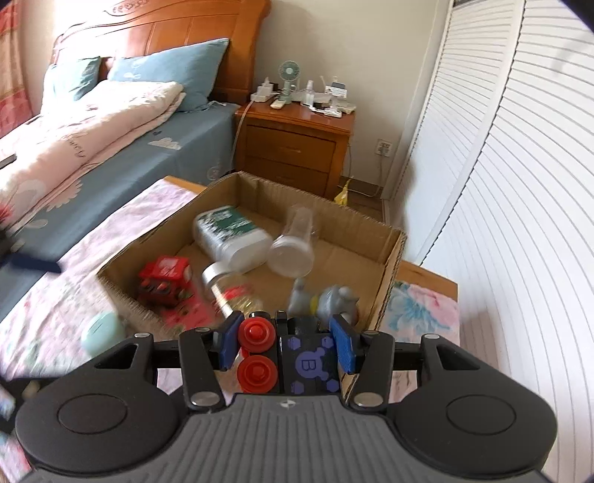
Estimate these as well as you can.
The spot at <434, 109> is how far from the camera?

The z-distance from the camera to the spot at <434, 109> is 94.2 centimetres.

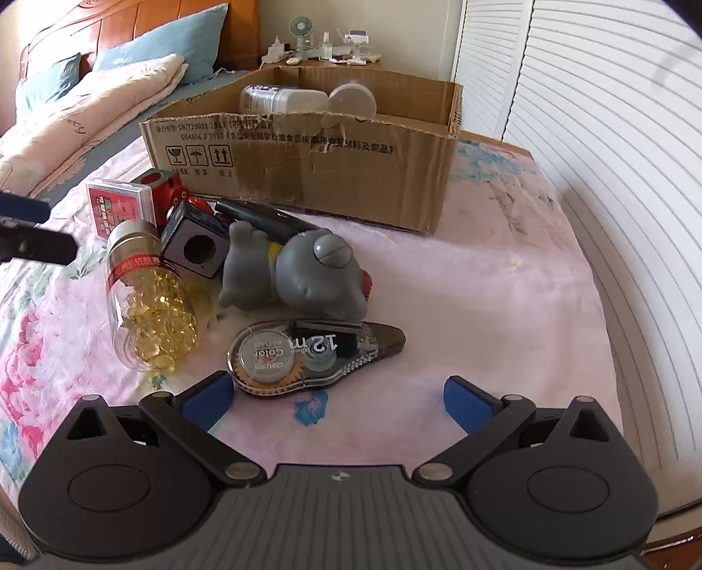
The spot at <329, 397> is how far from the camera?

The z-distance from the camera to the spot at <329, 397> is 14.7 centimetres.

